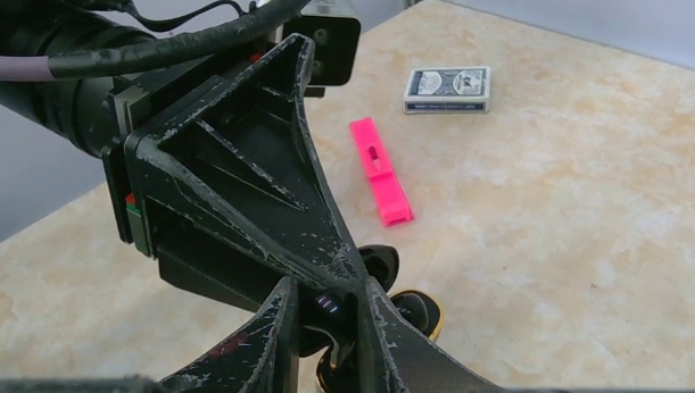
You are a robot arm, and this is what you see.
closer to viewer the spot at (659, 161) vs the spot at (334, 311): The spot at (334, 311)
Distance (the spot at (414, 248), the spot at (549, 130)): 19.7 cm
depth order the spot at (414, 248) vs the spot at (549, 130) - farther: The spot at (549, 130)
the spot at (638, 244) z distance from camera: 37.4 cm
